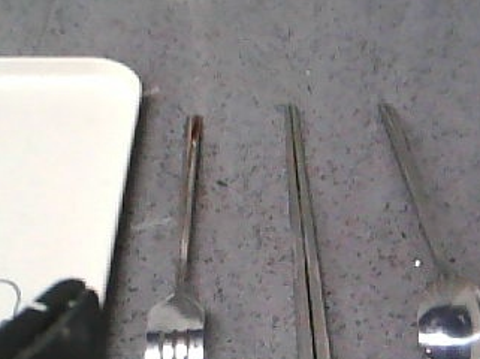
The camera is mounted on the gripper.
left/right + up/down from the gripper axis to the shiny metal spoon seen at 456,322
0.063 m to the right / 0.127 m down
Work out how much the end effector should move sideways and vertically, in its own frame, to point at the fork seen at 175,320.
0.060 m to the left / 0.120 m down
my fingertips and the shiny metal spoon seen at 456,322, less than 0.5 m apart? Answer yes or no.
yes
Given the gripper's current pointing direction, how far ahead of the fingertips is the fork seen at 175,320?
0.170 m
